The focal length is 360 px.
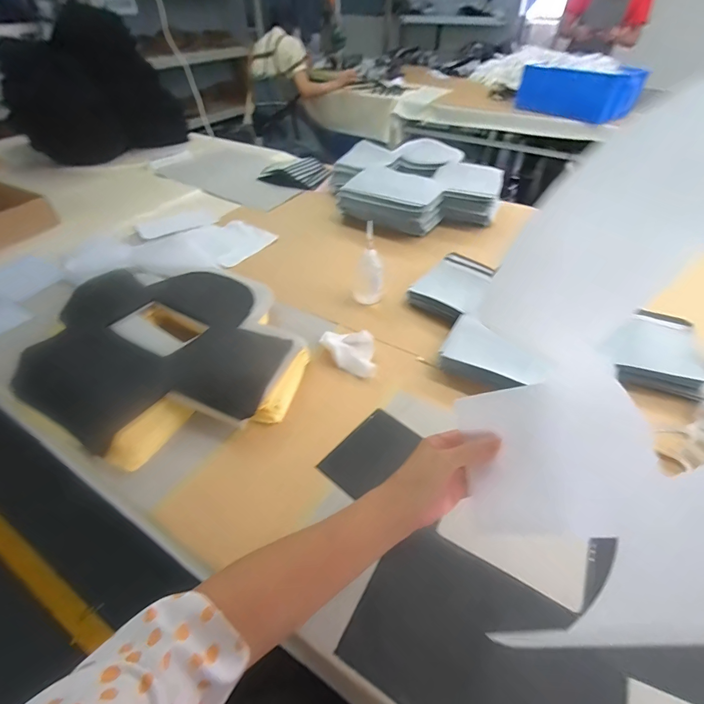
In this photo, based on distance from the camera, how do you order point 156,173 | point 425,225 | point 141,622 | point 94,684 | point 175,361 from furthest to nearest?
point 156,173 > point 425,225 > point 175,361 > point 141,622 > point 94,684

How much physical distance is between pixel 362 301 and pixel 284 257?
325 mm

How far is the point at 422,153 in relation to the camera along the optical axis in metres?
1.14

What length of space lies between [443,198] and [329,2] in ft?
5.69

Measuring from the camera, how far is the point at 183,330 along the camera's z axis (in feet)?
2.54

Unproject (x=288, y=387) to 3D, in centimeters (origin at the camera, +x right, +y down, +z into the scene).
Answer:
(-10.5, 5.9, 60.1)

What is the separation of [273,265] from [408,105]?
1655 millimetres

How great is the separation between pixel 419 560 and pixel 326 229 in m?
0.91

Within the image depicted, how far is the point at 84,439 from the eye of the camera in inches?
21.59

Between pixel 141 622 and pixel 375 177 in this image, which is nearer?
pixel 141 622

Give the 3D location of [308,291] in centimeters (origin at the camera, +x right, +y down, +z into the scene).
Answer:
(-12.7, -17.7, 105.4)

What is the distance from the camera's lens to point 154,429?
0.53m

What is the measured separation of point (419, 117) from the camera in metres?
2.01

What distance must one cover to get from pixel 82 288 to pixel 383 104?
1988 millimetres

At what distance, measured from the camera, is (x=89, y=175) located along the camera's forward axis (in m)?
1.13

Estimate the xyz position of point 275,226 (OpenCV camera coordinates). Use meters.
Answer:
(-0.230, -0.379, 1.093)

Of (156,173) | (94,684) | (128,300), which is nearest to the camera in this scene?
(94,684)

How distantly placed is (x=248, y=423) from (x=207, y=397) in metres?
0.11

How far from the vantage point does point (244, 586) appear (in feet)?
1.09

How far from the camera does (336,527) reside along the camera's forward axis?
1.187ft

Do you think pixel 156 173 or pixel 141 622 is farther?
pixel 156 173

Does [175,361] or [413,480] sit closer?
[413,480]

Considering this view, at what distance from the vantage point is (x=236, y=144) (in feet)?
4.50
